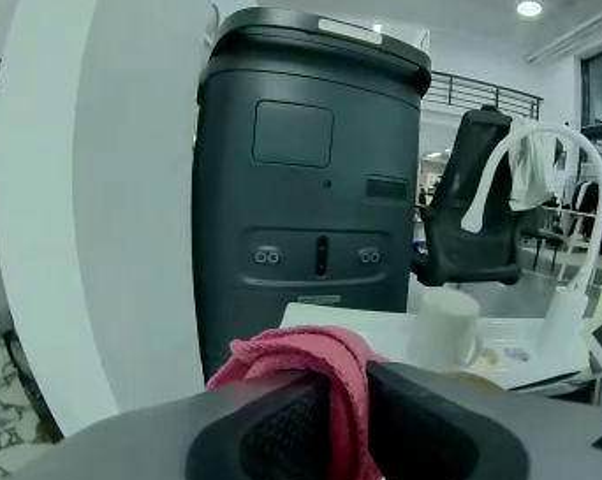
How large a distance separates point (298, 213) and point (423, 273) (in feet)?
1.990

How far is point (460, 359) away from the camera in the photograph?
0.303 metres

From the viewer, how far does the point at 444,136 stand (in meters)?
5.002

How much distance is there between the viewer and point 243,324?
59.3cm

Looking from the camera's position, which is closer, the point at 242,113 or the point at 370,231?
the point at 242,113

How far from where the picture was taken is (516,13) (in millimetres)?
3286

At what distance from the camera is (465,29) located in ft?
13.411

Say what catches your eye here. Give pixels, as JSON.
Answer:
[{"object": "pink cloth", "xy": [349, 428]}]

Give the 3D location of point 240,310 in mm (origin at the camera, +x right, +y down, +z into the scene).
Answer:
(-136, 155, 586)

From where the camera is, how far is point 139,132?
0.322m

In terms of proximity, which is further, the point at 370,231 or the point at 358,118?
the point at 370,231

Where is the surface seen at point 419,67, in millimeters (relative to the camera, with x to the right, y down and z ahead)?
(257, -398, 501)

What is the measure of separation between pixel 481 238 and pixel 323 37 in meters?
0.869

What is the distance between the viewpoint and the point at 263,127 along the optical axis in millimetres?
510

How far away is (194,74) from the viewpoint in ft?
1.346

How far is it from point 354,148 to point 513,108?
23.323 ft

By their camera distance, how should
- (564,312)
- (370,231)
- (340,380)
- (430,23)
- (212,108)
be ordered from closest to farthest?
(340,380) → (564,312) → (212,108) → (370,231) → (430,23)

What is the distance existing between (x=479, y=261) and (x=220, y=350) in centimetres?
91.9
